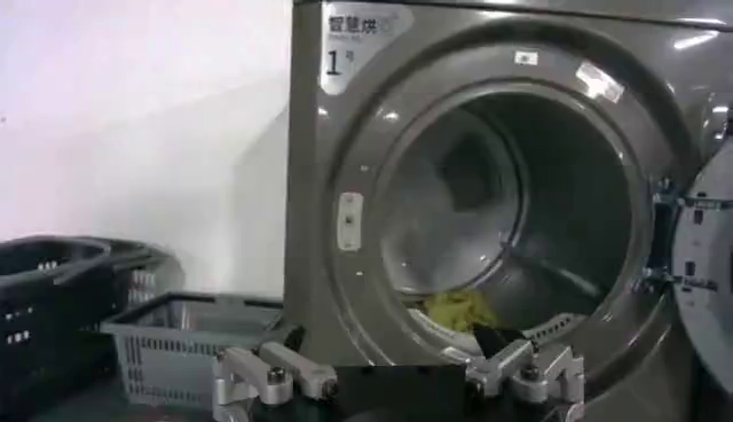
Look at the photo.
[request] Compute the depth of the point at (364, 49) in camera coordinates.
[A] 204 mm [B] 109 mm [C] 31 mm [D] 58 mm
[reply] A
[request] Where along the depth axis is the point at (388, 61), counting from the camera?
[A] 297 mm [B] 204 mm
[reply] B
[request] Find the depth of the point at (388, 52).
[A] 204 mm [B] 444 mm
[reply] A
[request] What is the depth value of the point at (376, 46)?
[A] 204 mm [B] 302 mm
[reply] A
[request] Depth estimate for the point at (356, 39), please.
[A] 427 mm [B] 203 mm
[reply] B
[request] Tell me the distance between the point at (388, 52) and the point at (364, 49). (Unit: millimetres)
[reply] 13 mm
